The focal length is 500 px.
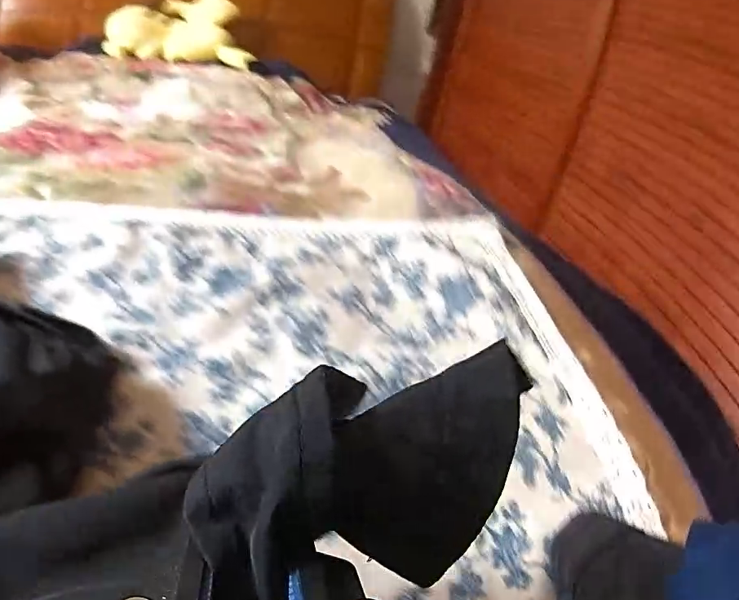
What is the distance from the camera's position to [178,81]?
1196 millimetres

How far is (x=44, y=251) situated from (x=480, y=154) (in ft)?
3.31

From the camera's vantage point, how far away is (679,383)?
44.8 centimetres

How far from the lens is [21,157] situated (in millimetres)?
635

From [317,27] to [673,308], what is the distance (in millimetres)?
1441

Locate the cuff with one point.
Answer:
(341, 471)

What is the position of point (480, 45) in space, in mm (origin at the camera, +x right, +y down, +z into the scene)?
(333, -687, 1216)

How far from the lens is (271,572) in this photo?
0.08 metres

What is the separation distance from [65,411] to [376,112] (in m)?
1.39

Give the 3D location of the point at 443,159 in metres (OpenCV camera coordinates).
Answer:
(0.182, -0.328, 1.141)

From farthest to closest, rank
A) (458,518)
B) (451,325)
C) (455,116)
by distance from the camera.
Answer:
(455,116) > (451,325) > (458,518)

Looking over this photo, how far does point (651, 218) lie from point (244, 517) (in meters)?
0.73

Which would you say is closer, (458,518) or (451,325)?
(458,518)

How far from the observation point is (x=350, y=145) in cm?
93.7

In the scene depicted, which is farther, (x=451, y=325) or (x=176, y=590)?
(x=451, y=325)

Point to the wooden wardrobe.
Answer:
(709, 130)

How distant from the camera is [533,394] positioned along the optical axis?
16.04 inches

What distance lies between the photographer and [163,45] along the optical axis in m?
1.28

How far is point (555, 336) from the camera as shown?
0.47 meters
